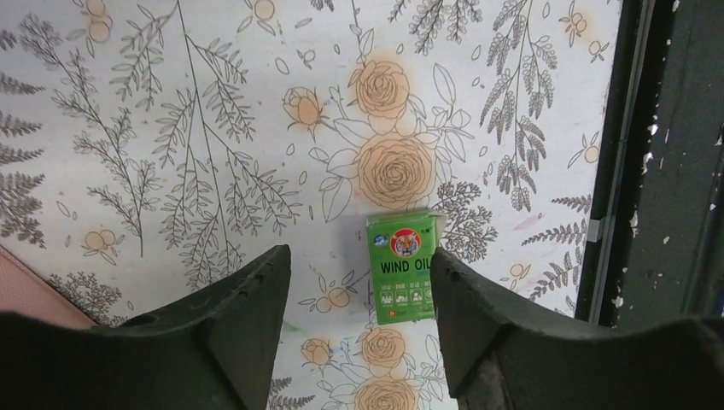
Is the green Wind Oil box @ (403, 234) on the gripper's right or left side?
right
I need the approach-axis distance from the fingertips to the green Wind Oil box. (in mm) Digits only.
27
